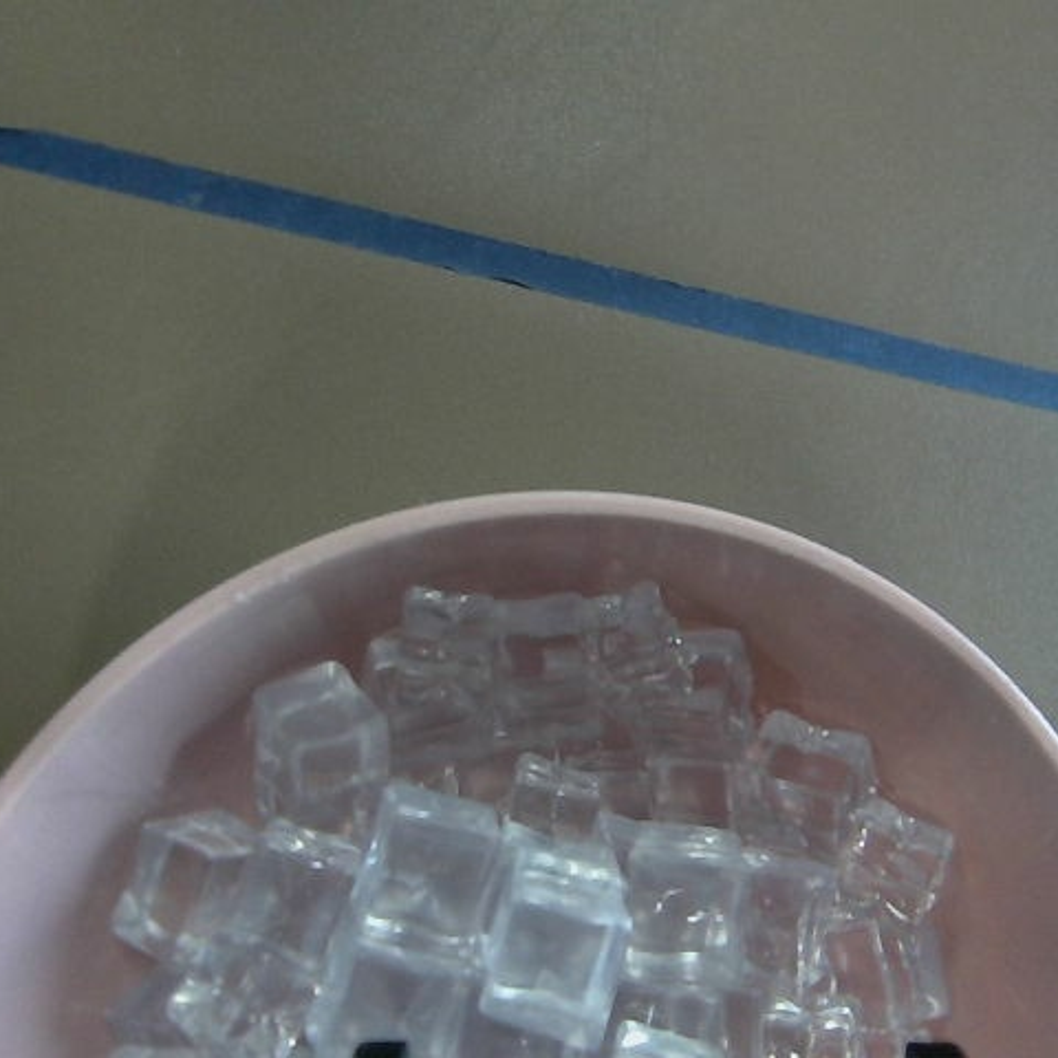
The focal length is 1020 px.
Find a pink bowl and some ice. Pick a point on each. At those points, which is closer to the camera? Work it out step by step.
Pink bowl: at (14, 968), depth ≈ 17.1 cm
Ice: at (322, 737), depth ≈ 20.4 cm
Comparison: 17.1 < 20.4
Closer: pink bowl
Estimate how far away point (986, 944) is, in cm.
20.3
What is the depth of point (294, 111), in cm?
24.6
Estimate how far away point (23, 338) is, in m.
0.24
